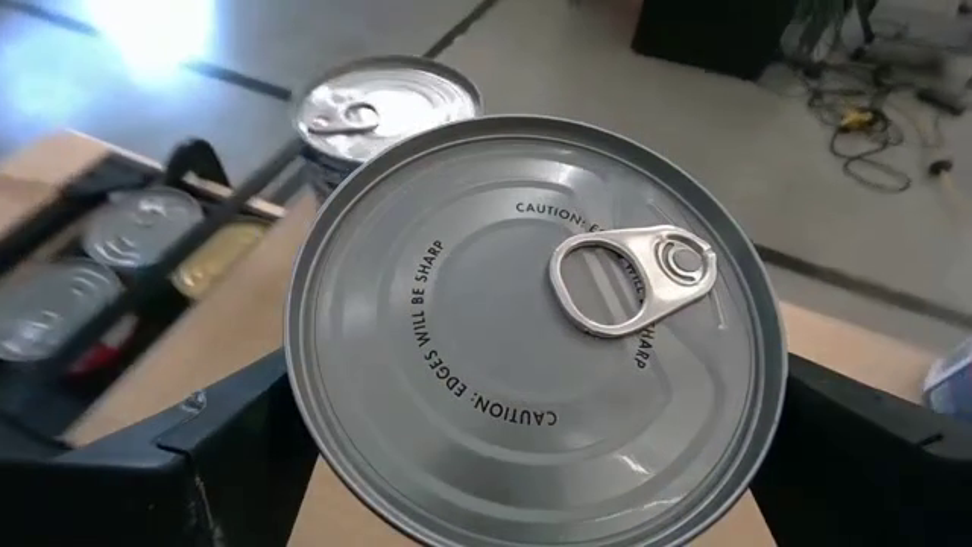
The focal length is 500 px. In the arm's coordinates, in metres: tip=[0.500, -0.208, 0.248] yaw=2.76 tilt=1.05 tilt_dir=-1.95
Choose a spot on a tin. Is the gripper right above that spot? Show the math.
Tin: pixel (530, 328)
Where the gripper would land: (532, 356)
Offset right in the image: about -0.003 m
Offset up in the image: about -0.009 m, after correcting for the viewing angle (in raw pixels, the point is above the landing spot)
Image right, in the arm's axes = (cos(yaw), sin(yaw)) = (cos(2.76), sin(2.76)) = (-0.928, 0.372)
Image up, in the arm's axes = (-sin(yaw), cos(yaw)) = (-0.372, -0.928)
Move = offset right * image right + offset up * image up = -0.003 * (-0.928, 0.372) + (-0.009) * (-0.372, -0.928) = (0.006, 0.007) m
New position = tip + move = (0.500, -0.208) + (0.006, 0.007) = (0.506, -0.201) m
Distance to move = sqrt(0.006^2 + 0.007^2) = 0.009 m
Lined up (within 0.02 m)? 0.009 < 0.02, so yes
